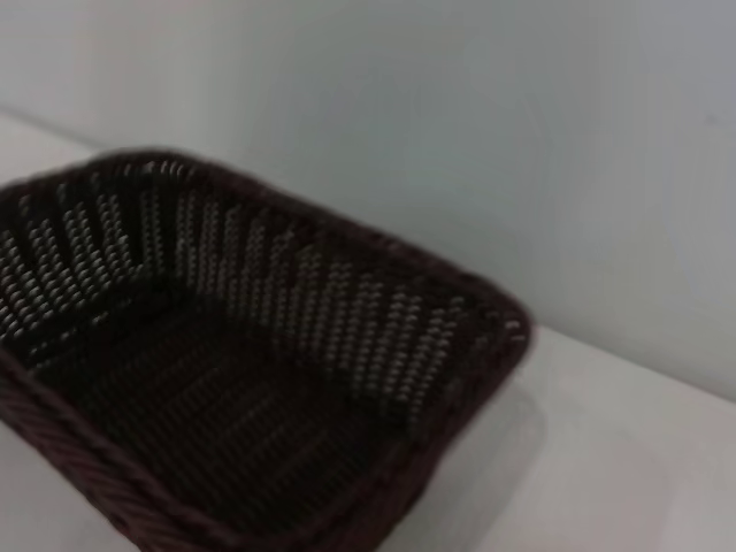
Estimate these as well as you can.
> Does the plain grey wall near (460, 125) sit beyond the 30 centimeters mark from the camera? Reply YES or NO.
YES.
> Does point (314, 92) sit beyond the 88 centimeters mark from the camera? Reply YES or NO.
NO.
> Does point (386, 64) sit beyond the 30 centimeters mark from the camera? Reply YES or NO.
YES.
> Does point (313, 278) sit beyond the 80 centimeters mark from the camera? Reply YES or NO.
NO.
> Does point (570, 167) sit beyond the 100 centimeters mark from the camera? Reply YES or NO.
NO.
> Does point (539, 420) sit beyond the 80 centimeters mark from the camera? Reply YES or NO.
NO.
